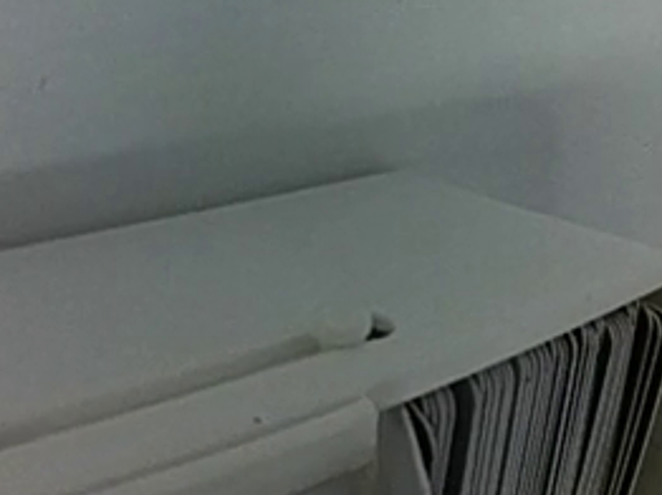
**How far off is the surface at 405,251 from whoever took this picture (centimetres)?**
11.4

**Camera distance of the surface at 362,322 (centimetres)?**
9.1

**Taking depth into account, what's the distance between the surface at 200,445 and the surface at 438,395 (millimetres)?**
28

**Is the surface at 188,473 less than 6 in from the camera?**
Yep.

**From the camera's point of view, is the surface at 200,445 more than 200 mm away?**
Nope.

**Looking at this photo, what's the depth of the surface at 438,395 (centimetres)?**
8.8

